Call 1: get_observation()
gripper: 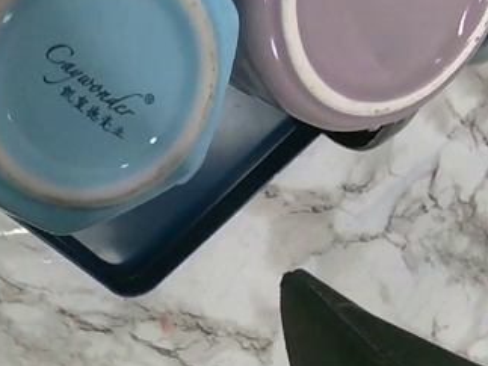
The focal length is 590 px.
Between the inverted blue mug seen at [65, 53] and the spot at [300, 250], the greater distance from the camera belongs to the spot at [300, 250].
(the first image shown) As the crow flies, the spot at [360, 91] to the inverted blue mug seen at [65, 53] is 92 mm.
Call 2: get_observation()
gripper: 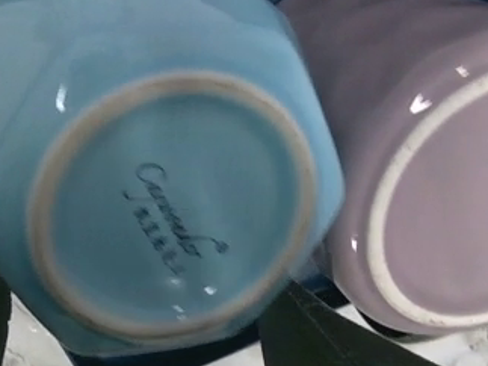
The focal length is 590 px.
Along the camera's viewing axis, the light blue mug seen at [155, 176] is 89 mm out.
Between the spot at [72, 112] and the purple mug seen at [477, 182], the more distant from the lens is the purple mug seen at [477, 182].
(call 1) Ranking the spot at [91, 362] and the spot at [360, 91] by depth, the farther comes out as the spot at [91, 362].
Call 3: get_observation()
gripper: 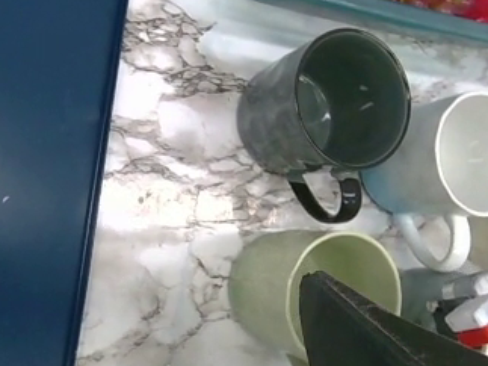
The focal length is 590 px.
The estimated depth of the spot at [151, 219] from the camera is 415 mm.
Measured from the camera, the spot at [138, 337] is 405 mm away.
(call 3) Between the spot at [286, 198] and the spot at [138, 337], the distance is 156 mm.
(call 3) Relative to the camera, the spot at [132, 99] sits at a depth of 414 mm.
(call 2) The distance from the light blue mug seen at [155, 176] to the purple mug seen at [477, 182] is 89 mm.
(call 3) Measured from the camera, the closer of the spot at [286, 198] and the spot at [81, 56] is the spot at [81, 56].
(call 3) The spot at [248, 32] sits 461 mm from the camera.
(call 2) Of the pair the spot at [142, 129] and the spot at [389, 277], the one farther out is the spot at [389, 277].
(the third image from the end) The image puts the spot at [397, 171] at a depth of 315 mm.
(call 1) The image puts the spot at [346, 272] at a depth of 331 mm.
